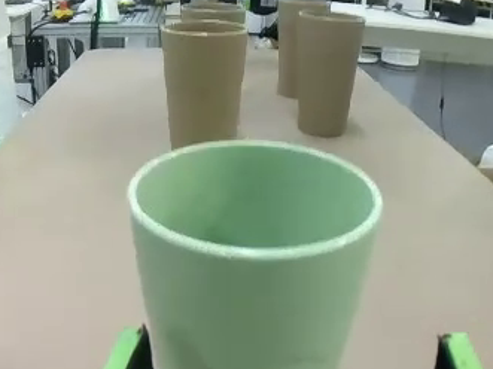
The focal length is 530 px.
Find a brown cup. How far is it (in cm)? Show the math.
Position in the image: (329, 37)
Opposite edges: (297, 69), (354, 79)
Apparent size = sqrt((354 - 297)^2 + (79 - 69)^2) = 58 px
True size: about 7.6 cm
Depth = focal length * true size / apparent size = 530 * 7.6 / 58 = 69.4 cm
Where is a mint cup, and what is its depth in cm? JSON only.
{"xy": [252, 231], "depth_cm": 23.3}
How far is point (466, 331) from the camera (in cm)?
35.0
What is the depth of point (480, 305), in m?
0.376
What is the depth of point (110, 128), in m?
0.702
